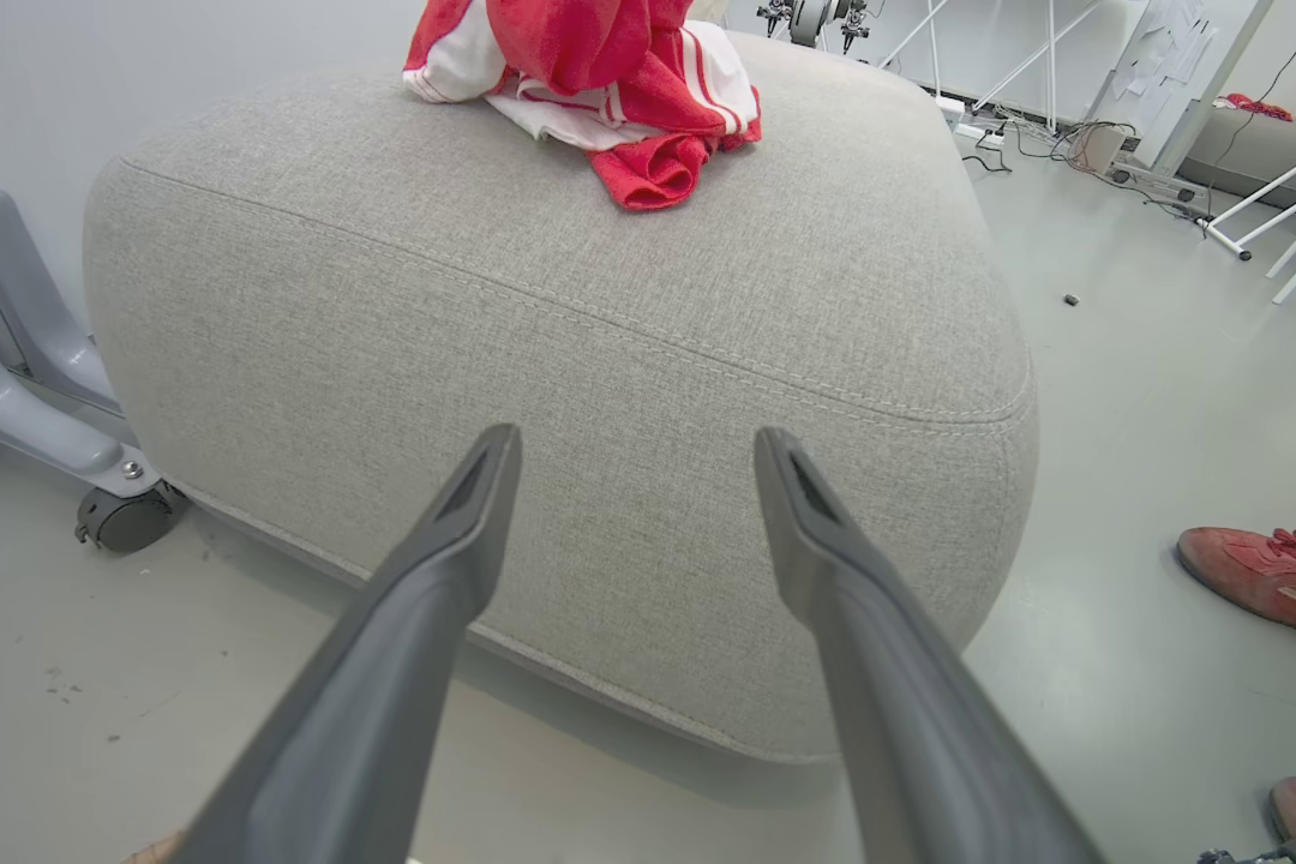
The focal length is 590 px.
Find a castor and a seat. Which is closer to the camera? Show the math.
Castor: pixel (117, 517), depth: about 44.4 cm
Seat: pixel (570, 361), depth: about 24.3 cm
Depths: 24.3 < 44.4
Answer: seat
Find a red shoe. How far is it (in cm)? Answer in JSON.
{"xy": [1267, 576], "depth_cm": 61.3}
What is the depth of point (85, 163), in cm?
49.8
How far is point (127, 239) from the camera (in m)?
0.301
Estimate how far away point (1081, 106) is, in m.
2.470
